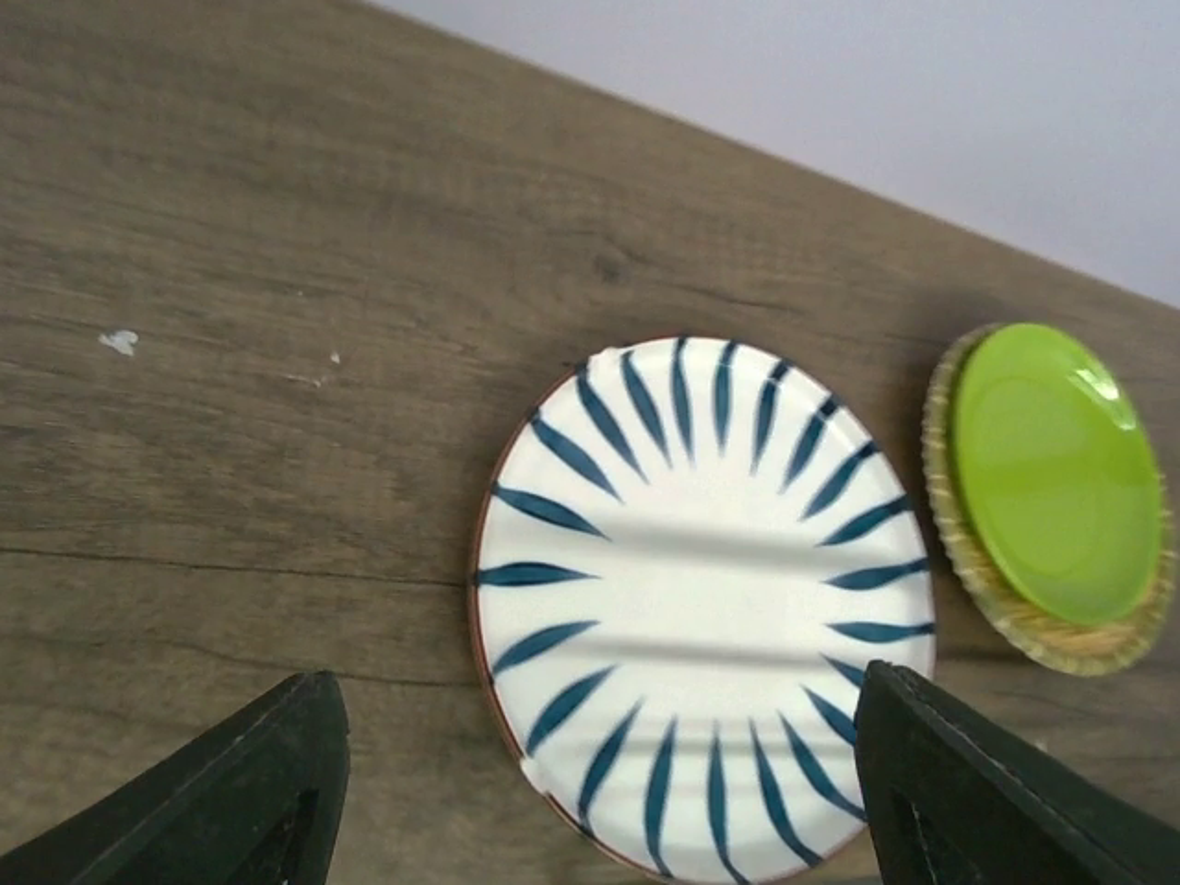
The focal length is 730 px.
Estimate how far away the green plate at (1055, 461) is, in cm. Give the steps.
True size ≈ 15.1 cm
Edges: (990, 336), (1122, 614)
Apparent size = √((1122 − 990)² + (614 − 336)²) = 308 px
Distance from the camera = focal length × true size ÷ apparent size = 730 × 15.1 ÷ 308 = 35.8 cm
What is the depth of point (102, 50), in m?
0.243
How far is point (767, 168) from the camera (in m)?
0.365
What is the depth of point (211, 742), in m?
0.071
